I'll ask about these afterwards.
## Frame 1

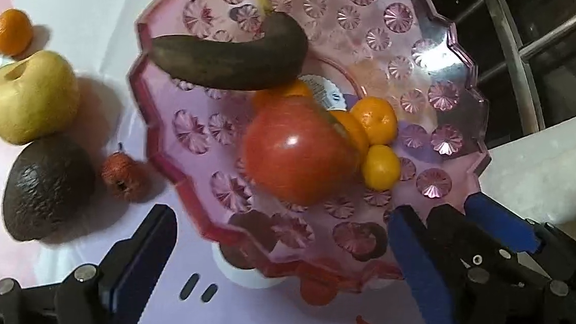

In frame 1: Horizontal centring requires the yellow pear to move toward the right.
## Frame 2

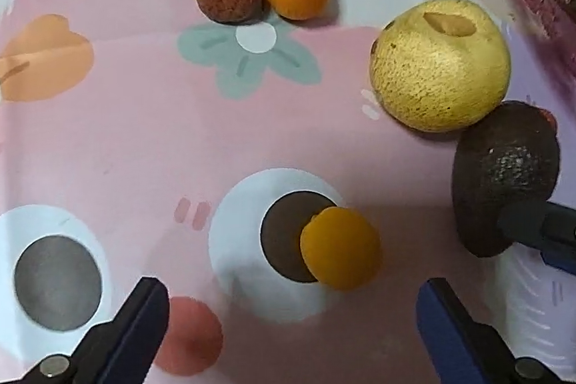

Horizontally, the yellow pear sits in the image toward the right.
